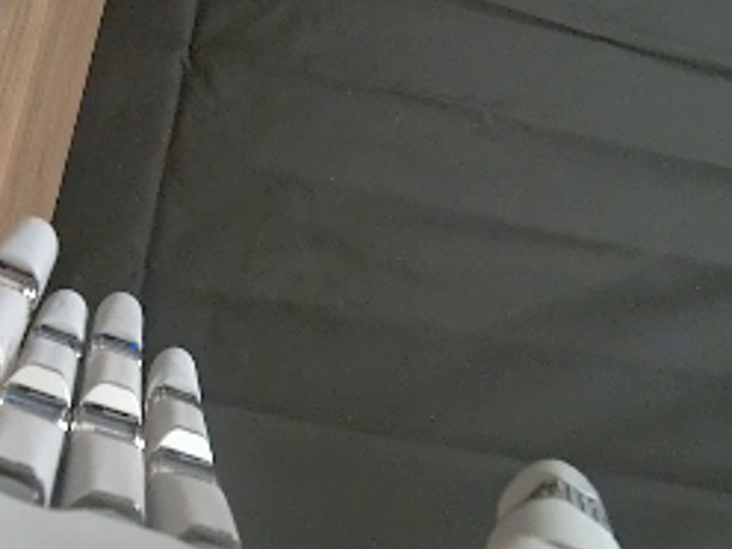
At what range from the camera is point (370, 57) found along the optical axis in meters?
0.63

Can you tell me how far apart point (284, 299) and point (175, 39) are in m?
0.23

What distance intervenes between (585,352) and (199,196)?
39.3cm

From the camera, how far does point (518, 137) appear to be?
679 mm

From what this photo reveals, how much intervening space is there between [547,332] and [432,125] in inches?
8.29

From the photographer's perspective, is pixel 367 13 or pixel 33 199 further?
pixel 367 13

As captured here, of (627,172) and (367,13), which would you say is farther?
(627,172)

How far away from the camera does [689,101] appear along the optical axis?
73.7 cm

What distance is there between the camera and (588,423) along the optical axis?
0.70 m

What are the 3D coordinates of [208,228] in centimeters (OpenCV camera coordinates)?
(-14.3, -3.8, 57.7)

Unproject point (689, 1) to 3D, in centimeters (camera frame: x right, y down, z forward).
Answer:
(28.1, -22.7, 74.0)

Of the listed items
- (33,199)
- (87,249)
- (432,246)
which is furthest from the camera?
(432,246)

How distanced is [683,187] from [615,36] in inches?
5.75

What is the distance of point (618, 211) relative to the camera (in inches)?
27.97

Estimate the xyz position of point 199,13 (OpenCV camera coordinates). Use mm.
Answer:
(-150, -210, 581)

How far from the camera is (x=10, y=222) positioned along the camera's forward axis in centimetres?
39.1

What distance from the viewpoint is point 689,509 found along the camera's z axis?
73.3cm

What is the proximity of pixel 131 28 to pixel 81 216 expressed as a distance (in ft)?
0.51

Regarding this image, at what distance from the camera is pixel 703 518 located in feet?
2.42

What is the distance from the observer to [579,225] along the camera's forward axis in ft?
2.29

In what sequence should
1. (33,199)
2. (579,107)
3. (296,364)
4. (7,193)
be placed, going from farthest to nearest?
(579,107), (296,364), (33,199), (7,193)

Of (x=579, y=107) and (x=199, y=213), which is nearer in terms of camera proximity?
(x=199, y=213)

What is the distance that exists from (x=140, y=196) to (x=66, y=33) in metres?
0.15
